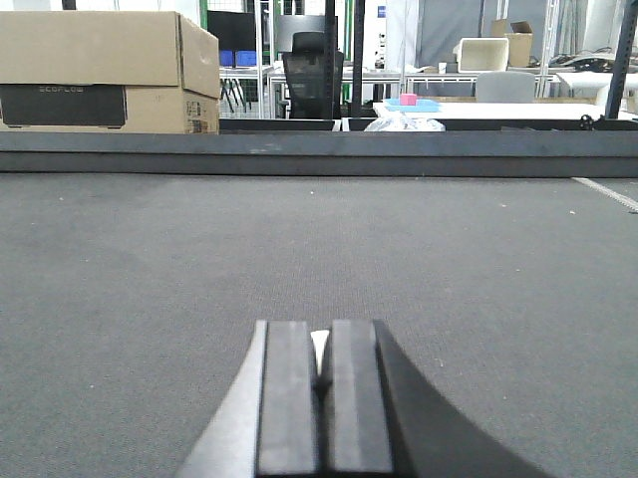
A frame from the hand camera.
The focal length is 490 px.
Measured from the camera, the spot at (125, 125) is 104.0 centimeters away.
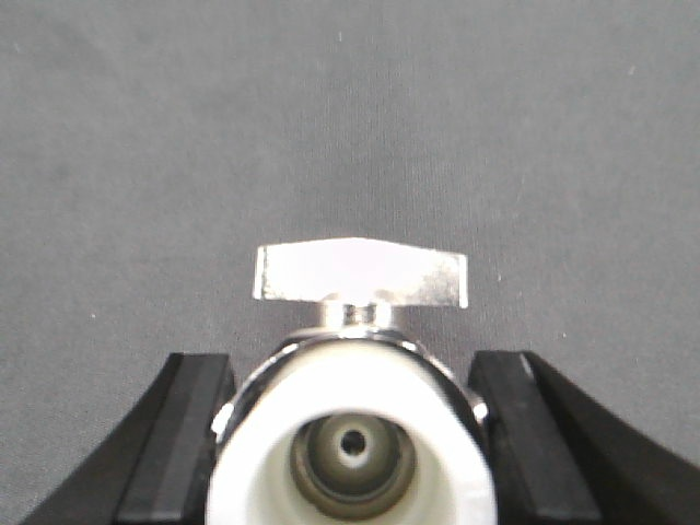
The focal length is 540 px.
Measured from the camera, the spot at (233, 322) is 33.4 centimeters away.
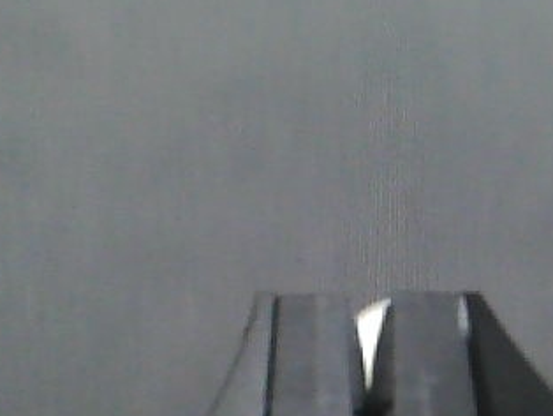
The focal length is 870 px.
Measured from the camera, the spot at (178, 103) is 49.8 centimeters away.
